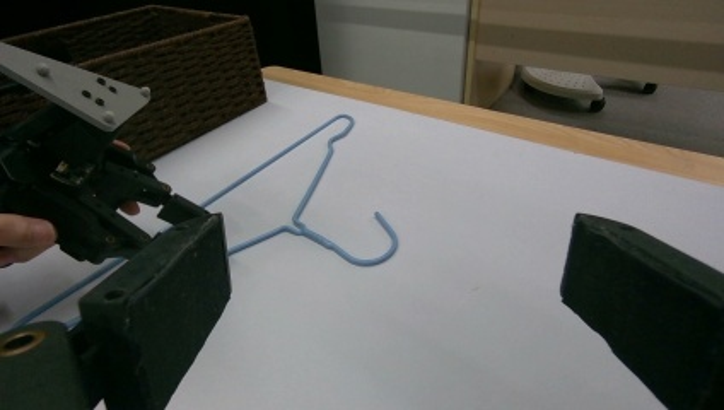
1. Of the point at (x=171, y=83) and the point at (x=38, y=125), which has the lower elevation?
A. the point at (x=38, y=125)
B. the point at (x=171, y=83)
B
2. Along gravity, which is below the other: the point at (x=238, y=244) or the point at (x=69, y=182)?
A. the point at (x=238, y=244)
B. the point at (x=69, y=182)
A
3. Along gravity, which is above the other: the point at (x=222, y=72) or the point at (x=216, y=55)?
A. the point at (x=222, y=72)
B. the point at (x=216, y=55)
B
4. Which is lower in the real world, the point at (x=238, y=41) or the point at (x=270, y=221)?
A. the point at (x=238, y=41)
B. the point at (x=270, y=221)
B
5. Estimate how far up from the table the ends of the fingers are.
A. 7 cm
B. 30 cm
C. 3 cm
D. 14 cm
D
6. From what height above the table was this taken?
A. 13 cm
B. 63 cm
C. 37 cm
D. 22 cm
D
